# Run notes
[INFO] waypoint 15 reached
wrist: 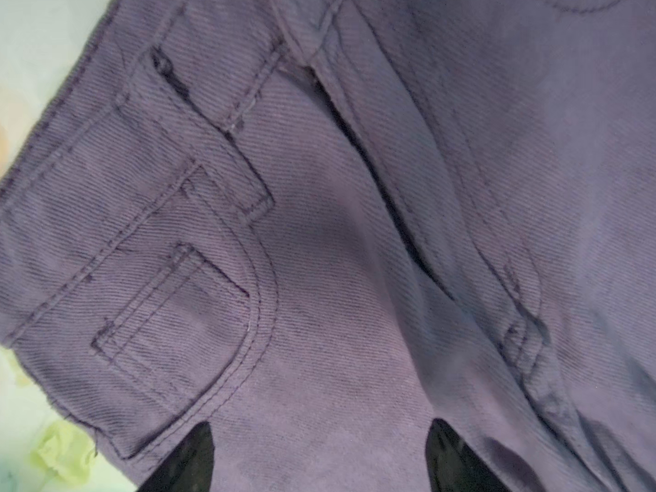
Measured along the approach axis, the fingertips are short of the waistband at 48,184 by forty-nine millimetres.
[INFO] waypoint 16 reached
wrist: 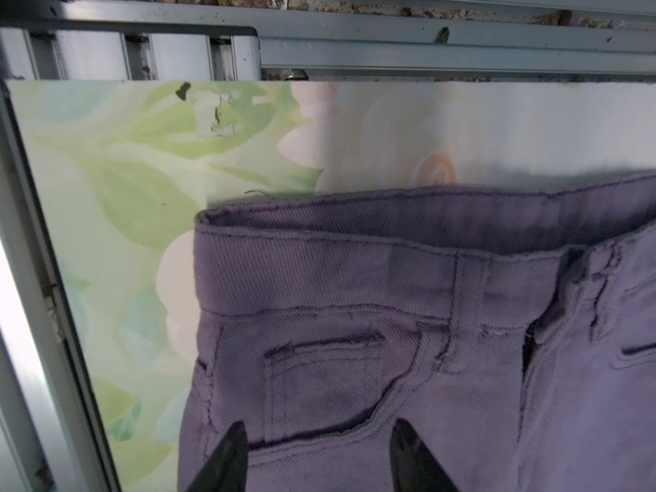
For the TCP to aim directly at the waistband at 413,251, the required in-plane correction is forty millimetres to the right and thirty-one millimetres up.
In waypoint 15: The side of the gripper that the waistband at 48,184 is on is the left.
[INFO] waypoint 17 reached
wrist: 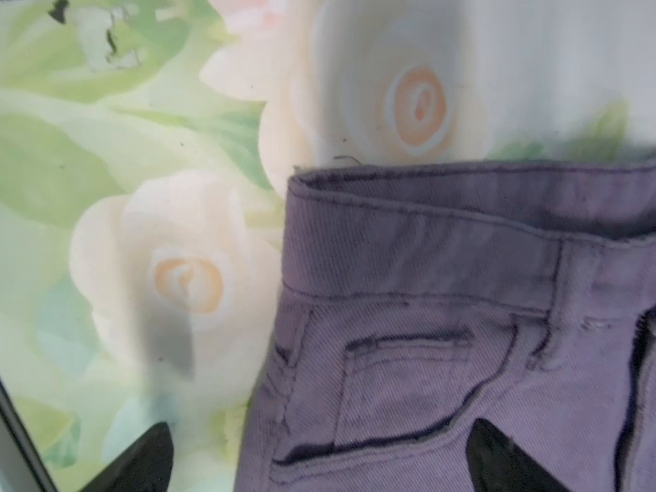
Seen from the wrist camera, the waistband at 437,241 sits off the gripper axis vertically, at forty-one millimetres up.
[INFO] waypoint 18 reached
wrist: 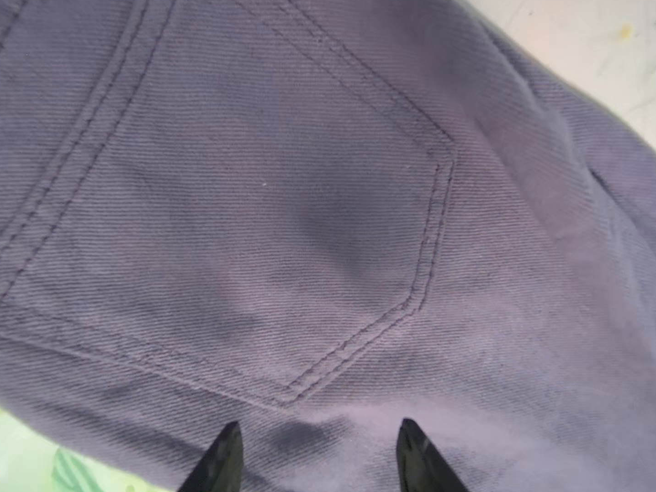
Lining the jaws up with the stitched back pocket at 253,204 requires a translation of twenty-five millimetres to the left and forty-nine millimetres up.
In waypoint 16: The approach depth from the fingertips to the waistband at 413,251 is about fifty millimetres.
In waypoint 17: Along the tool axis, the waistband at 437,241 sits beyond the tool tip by thirty-eight millimetres.
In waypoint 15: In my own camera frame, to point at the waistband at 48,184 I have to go up.
